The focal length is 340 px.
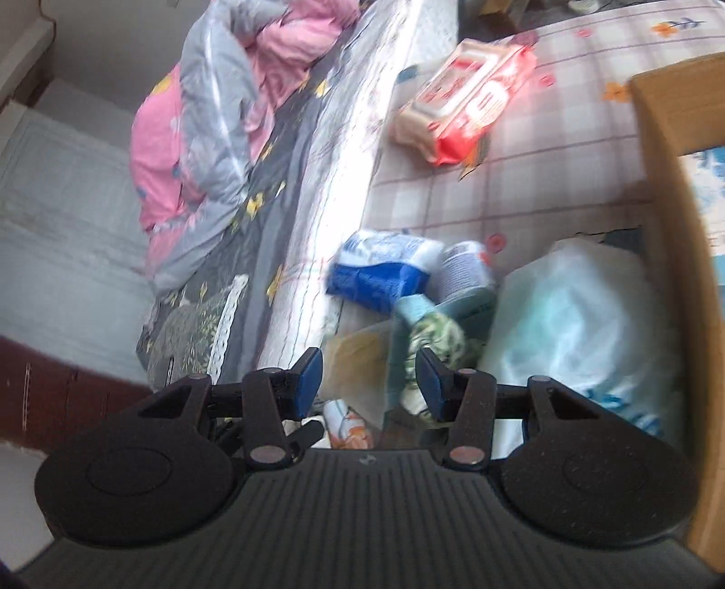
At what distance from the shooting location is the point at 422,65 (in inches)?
19.22

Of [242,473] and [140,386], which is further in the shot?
[140,386]

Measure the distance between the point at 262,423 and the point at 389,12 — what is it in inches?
33.52

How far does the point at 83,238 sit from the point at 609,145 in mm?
2885

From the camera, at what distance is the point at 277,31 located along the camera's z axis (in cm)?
73.6

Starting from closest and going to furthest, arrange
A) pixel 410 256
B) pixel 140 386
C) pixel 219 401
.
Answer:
1. pixel 219 401
2. pixel 410 256
3. pixel 140 386

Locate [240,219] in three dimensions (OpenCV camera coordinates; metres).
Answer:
(-0.327, -0.150, 0.820)

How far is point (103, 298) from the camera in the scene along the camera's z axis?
1980mm

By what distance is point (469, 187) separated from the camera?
1.170ft

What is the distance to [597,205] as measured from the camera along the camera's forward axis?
24.1 centimetres

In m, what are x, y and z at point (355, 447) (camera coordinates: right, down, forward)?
(-0.012, 0.169, 0.308)

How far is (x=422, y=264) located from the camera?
335 mm

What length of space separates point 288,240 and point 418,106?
0.936 ft

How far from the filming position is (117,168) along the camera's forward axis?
6.770 feet

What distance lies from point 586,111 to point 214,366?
0.666 metres

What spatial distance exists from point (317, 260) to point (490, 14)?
1.136 metres

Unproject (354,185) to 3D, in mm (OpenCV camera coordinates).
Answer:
(-18, -127, 460)

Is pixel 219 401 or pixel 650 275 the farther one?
pixel 650 275

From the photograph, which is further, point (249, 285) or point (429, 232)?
point (249, 285)

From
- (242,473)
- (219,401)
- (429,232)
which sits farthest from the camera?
(429,232)

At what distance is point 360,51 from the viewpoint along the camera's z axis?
63.8 cm

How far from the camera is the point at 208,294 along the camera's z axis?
83.4cm

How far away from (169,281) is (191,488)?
1.151m
